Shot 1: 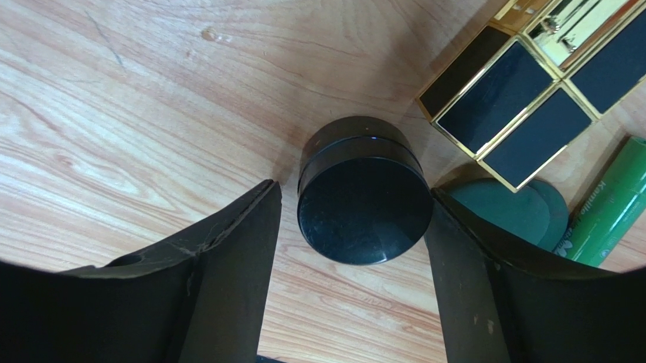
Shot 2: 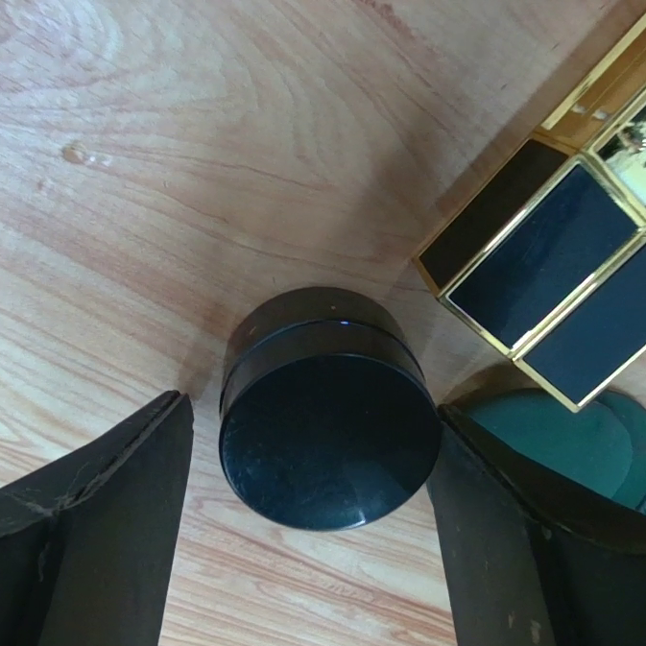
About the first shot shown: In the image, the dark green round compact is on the right.
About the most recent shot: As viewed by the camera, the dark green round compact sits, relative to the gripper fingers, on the right.
